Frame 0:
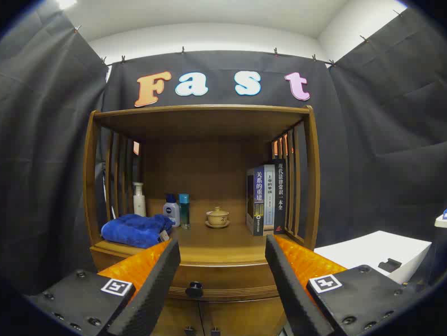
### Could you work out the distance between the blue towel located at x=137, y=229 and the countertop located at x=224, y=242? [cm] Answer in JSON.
{"estimate_cm": 24.9}

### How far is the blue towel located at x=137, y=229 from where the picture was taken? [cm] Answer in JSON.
{"estimate_cm": 43.0}

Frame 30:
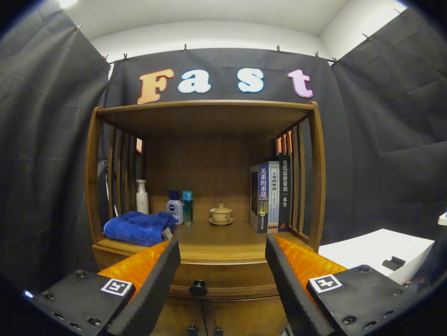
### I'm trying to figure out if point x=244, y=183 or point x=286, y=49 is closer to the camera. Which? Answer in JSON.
{"estimate": "point x=244, y=183"}

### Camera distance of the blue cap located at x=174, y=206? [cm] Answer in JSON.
{"estimate_cm": 64.5}

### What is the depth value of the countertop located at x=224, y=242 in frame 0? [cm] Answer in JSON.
{"estimate_cm": 49.5}

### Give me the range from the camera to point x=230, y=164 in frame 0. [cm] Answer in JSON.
{"estimate_cm": 74.9}

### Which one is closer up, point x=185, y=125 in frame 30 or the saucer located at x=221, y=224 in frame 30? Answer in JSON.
{"estimate": "point x=185, y=125 in frame 30"}

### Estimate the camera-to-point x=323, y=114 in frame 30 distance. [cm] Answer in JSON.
{"estimate_cm": 120.6}

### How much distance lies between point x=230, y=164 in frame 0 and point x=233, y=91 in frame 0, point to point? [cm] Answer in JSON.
{"estimate_cm": 81.5}

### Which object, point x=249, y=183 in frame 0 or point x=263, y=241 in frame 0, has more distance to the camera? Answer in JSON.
{"estimate": "point x=249, y=183 in frame 0"}

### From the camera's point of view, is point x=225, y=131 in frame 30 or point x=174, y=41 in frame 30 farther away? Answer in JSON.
{"estimate": "point x=174, y=41 in frame 30"}

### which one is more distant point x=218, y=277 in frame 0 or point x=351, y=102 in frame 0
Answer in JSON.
{"estimate": "point x=351, y=102 in frame 0"}

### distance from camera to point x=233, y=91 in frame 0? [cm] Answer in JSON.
{"estimate_cm": 126.0}

